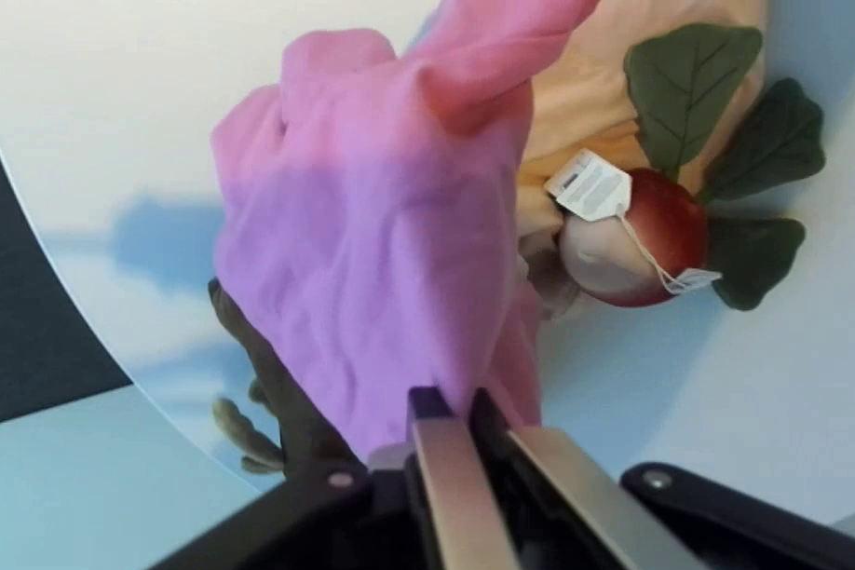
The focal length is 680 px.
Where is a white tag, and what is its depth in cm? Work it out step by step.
Location: (590, 187)
Edges: (575, 213), (608, 161)
Span in the image = √((608 − 575)² + (213 − 161)²) = 62 px
Real span ≈ 3.5 cm
Depth = focal length × real span ÷ span in the image = 680 × 3.5 ÷ 62 = 38.4 cm
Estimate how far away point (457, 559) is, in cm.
9.0
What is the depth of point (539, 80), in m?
0.37
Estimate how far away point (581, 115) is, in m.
0.39
